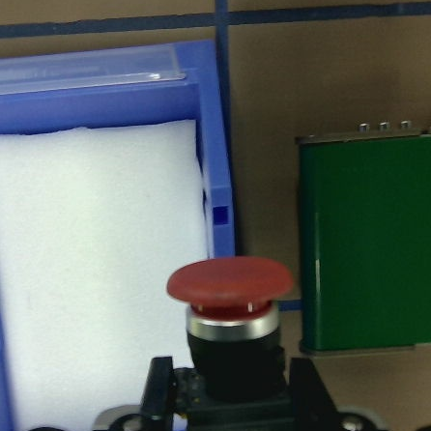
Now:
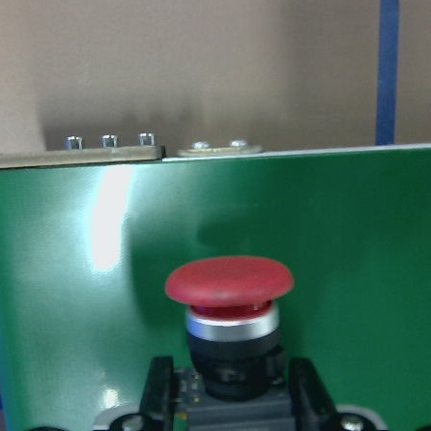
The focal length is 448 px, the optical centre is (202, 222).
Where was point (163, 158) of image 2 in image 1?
[421, 135]
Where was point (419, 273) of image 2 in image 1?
out of view
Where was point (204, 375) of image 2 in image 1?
on the gripper
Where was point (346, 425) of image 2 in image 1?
on the gripper
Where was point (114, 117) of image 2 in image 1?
[341, 114]
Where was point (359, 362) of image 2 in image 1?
out of view
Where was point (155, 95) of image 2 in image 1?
[368, 99]
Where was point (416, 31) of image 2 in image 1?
out of view
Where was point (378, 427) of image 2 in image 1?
on the gripper
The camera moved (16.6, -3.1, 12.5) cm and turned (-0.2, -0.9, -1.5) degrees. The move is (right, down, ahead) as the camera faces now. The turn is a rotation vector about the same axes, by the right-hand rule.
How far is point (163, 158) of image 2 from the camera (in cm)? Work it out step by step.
In image 1: (421, 135)
Lens distortion: small
Without the rotation = (421, 135) rotated by (0.2, 0.9, 1.5) degrees = (432, 139)
Disparity in x = 432 - 163 = 269 px
Pixels from centre = 432 - 202 = 230 px
Depth = (focal length * move right - pixels from centre * move ahead) / disparity = (448 * 16.6 - 230 * 12.5) / 269 = (7436.8 - 2875) / 269 = 4561.8 / 269 = 17.0 cm
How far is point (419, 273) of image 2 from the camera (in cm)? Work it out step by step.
In image 1: out of view, so can't triangulate
Depth ~ 18.0 cm
